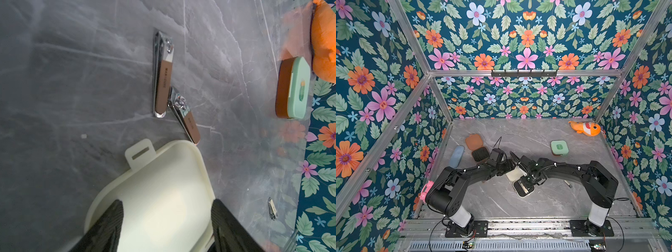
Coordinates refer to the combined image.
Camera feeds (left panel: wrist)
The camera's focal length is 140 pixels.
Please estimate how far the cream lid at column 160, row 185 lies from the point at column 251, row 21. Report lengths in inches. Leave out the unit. 9.1
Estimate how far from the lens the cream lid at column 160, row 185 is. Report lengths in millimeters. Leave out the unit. 122
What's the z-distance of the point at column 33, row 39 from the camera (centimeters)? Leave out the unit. 6.9
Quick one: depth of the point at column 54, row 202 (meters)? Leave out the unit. 0.079
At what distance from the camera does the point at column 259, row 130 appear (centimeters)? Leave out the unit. 24.1
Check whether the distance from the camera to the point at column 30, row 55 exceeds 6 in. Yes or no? no
